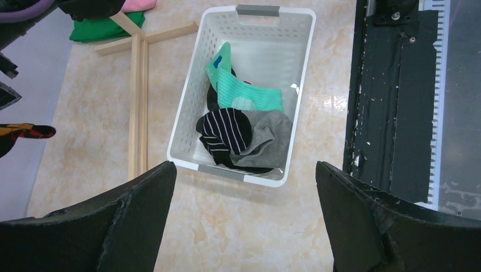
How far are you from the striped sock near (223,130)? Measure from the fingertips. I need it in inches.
~10.4 in
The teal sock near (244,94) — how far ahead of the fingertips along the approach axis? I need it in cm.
~26.3 cm
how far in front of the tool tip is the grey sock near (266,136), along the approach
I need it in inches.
~6.6 in
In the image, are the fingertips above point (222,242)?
yes
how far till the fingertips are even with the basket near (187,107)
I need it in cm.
~25.0 cm
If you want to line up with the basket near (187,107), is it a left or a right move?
left
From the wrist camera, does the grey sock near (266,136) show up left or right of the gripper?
right
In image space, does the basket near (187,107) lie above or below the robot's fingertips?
above
